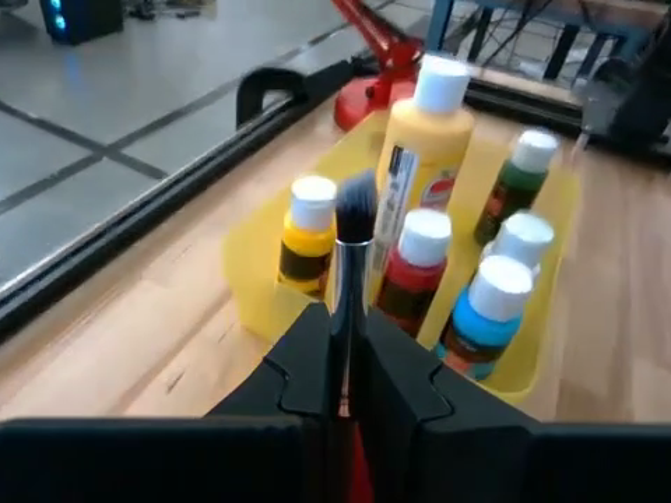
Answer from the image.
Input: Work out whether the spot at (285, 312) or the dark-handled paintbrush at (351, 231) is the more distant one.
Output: the spot at (285, 312)
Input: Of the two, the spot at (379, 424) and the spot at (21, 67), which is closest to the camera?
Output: the spot at (379, 424)
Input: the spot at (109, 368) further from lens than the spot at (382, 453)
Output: yep
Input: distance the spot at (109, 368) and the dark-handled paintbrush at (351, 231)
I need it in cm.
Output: 24.6 cm
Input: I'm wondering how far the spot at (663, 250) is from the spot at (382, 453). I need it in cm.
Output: 46.8 cm
